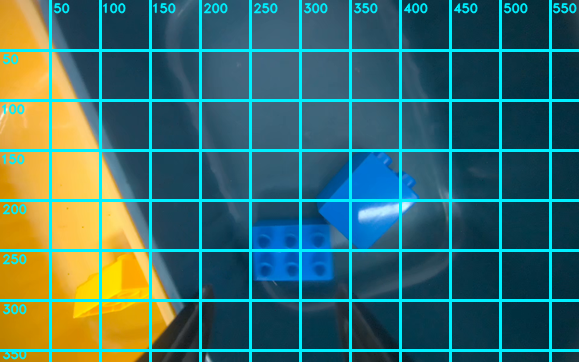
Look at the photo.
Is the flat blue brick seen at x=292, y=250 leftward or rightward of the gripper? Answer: right
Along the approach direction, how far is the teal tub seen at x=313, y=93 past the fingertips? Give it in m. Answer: 0.078
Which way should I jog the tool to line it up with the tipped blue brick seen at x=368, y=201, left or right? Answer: right
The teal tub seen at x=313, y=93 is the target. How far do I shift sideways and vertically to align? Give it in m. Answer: right 0.026, up 0.076
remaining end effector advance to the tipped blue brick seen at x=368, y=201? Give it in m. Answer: 0.026
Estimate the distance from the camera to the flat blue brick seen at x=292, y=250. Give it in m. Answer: 0.127
